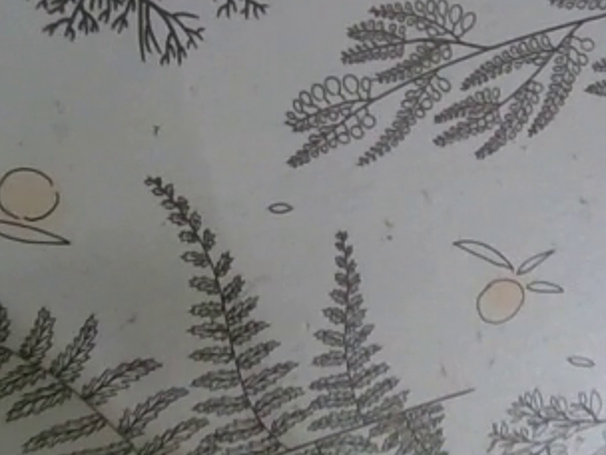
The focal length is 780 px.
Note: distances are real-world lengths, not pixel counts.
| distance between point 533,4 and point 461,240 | 37 millimetres |
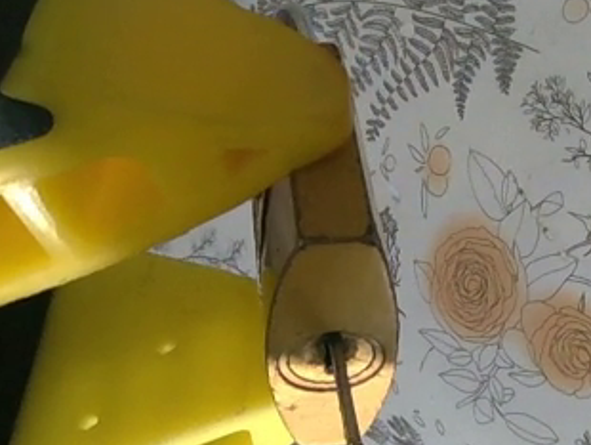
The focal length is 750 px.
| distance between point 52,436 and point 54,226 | 51 millimetres |
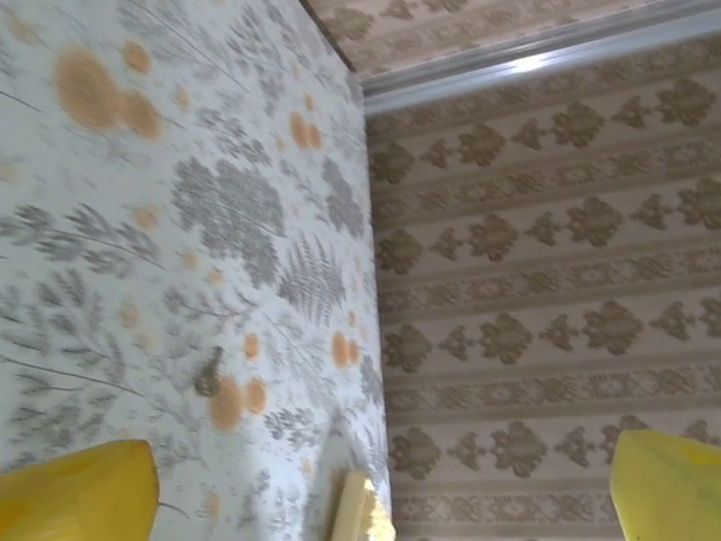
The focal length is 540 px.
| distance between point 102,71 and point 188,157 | 82 millimetres |
